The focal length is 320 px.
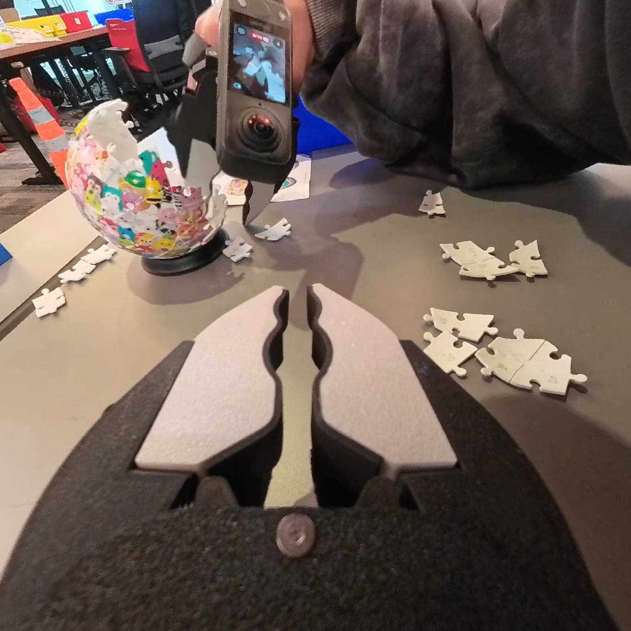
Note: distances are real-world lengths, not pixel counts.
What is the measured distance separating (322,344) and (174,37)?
3.27m

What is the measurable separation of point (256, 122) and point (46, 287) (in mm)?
282

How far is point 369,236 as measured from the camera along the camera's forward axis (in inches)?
12.20

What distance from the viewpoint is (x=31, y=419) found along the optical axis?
8.11 inches

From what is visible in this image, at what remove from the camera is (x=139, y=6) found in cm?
200.1

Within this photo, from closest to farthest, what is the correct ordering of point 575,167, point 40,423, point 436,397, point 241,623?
1. point 241,623
2. point 436,397
3. point 40,423
4. point 575,167

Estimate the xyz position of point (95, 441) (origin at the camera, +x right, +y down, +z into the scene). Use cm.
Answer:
(-4.6, 2.6, 6.5)

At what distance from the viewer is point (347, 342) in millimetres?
95

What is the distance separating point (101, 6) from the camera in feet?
13.03

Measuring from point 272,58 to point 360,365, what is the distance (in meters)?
0.19

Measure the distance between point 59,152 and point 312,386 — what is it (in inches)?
76.09

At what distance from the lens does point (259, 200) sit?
31.2 cm

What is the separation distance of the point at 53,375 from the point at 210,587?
259 mm

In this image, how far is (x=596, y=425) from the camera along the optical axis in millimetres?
173

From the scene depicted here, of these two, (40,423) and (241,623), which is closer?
(241,623)

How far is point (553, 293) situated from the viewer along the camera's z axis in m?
0.24

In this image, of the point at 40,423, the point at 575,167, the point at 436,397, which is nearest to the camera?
the point at 436,397

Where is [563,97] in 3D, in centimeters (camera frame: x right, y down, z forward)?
(19.2, -17.0, 25.5)

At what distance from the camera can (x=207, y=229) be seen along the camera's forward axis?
272mm

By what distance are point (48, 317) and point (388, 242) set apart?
314 millimetres

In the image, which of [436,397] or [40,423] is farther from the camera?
[40,423]

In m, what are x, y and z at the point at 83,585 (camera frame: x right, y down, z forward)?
(-0.032, 0.037, 0.043)
